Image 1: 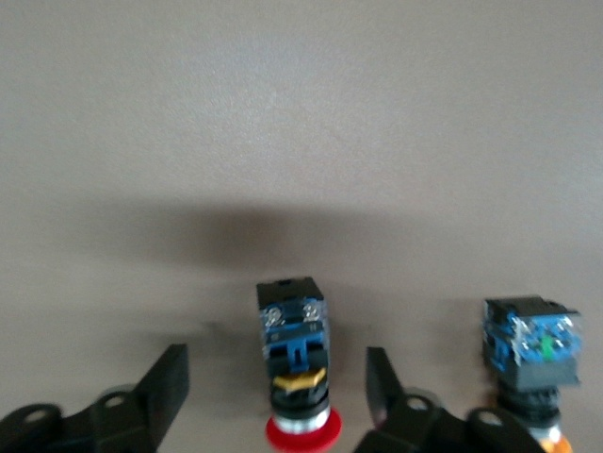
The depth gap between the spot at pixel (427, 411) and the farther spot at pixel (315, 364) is 6.2 cm.
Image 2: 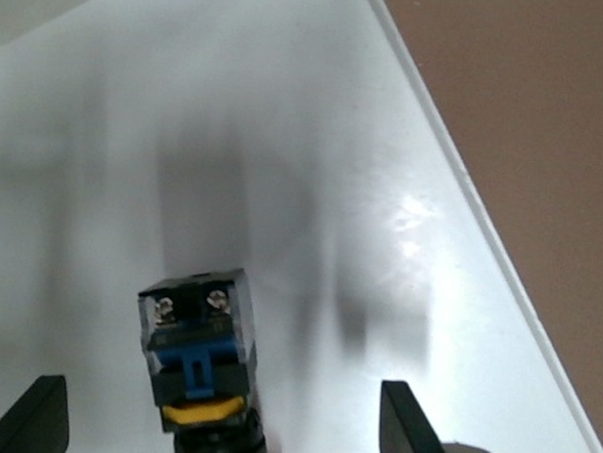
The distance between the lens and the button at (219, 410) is 15.2 cm.
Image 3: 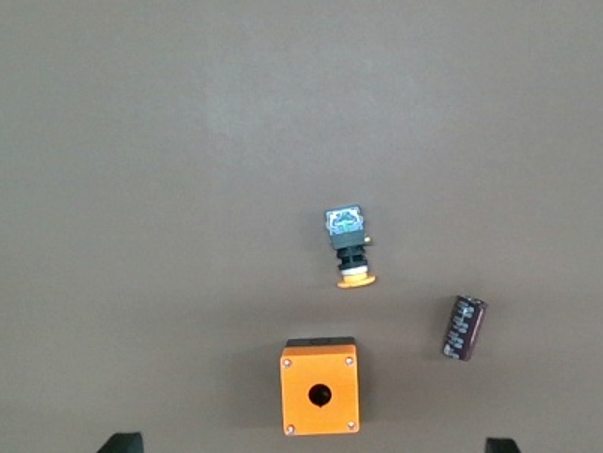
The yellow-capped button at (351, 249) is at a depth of 56.8 cm.
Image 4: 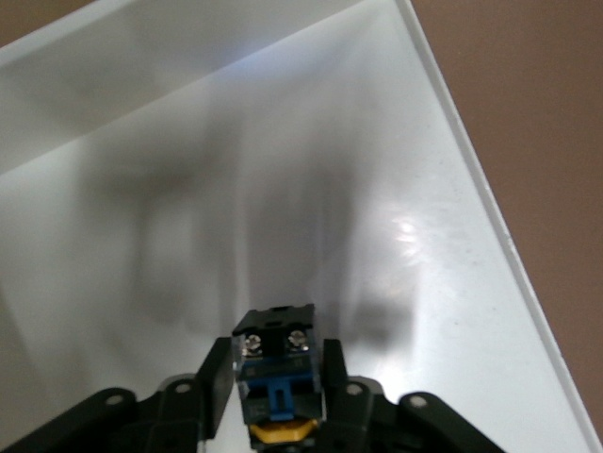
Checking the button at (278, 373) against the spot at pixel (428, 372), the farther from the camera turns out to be the spot at pixel (428, 372).
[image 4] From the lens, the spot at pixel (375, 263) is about 15.1 cm away.
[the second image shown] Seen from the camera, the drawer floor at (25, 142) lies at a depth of 18.2 cm.
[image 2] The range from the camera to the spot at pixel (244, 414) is 15.5 cm.
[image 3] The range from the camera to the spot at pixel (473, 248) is 58.5 cm.
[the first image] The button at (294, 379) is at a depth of 16.3 cm.
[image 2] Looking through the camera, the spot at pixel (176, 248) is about 18.4 cm away.
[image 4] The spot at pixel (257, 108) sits 15.1 cm from the camera.
